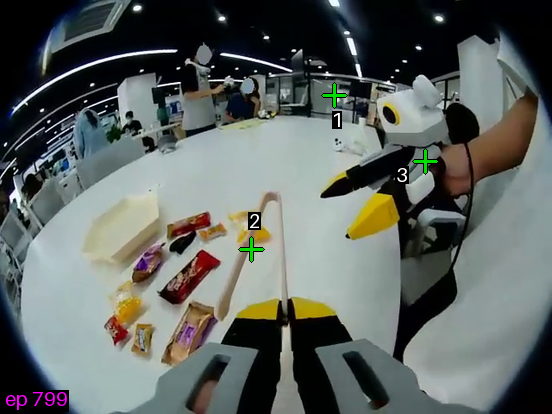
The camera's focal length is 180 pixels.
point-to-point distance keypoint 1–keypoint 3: 636.1 cm
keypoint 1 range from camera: 493.6 cm
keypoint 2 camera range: 25.8 cm
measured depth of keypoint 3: 12.8 cm
